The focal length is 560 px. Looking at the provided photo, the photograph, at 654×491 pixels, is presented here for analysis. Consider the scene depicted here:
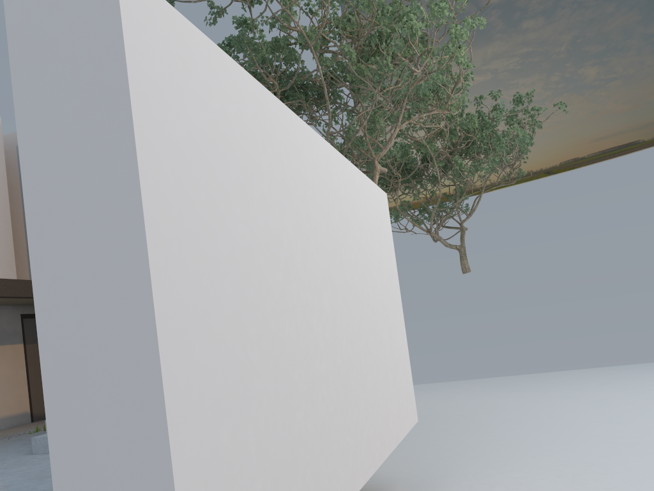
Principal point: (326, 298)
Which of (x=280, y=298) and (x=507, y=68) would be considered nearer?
(x=280, y=298)

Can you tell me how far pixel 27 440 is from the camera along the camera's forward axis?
737cm

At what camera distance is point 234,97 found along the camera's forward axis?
8.59 ft

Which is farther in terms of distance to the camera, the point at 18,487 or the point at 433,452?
the point at 433,452

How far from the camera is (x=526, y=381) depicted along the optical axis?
12381mm

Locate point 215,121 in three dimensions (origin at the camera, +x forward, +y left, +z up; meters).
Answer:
(2.41, 0.48, 0.76)

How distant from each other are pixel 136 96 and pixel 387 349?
3.42 metres

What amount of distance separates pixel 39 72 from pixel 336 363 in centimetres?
221

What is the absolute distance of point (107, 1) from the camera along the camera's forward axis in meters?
1.88

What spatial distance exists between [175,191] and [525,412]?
8.00 meters

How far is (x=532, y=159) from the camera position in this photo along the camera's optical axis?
17685 millimetres

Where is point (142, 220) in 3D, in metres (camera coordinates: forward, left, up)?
(1.83, 0.60, 0.25)

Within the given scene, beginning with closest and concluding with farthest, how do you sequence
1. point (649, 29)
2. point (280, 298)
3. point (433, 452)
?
point (280, 298) < point (433, 452) < point (649, 29)

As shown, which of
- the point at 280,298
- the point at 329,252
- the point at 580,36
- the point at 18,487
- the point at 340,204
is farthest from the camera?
the point at 580,36

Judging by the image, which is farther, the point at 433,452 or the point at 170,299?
the point at 433,452

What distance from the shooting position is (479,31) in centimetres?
1856

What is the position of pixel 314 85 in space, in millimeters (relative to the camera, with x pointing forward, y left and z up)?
(8039, 178, 3032)

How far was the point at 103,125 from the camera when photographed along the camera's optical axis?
1.88m

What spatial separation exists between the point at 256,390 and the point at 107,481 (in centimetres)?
73

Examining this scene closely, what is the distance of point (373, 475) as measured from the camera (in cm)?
629

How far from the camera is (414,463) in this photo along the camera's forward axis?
6.61 m

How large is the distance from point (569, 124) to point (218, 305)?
688 inches

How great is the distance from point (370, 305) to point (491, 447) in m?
3.37
